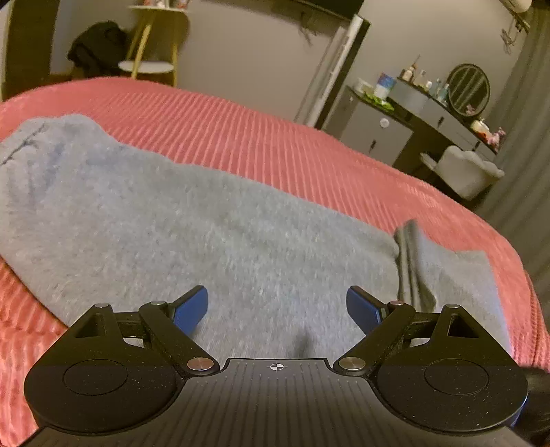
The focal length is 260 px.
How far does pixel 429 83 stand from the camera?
4.377 ft

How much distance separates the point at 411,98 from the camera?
4.078 feet

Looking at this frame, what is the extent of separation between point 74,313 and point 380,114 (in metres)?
1.537

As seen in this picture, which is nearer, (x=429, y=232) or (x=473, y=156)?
(x=429, y=232)

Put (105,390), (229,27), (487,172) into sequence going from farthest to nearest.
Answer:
(229,27) → (487,172) → (105,390)

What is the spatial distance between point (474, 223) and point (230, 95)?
169.4cm

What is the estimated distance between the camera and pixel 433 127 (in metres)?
1.281

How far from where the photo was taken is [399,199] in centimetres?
49.5

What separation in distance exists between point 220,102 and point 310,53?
53.71 inches

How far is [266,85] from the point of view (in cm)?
162.4

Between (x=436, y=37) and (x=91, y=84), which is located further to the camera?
(x=436, y=37)

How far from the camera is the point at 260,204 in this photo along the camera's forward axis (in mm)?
302

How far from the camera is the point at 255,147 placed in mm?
420

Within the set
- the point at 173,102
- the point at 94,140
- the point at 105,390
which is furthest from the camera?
the point at 173,102

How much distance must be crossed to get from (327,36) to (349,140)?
30.69 inches

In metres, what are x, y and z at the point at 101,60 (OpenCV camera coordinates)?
(-1.082, -1.065, 1.087)

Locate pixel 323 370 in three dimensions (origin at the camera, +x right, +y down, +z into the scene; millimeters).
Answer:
(13, 37, 60)

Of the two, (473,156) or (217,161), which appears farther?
(473,156)

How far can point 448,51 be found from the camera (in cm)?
117.2

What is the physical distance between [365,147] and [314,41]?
2.710 feet

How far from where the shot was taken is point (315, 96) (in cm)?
159.3

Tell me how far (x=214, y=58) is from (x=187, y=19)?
0.381 meters

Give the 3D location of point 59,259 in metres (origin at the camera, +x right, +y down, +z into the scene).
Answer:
(-0.187, 0.026, 0.167)
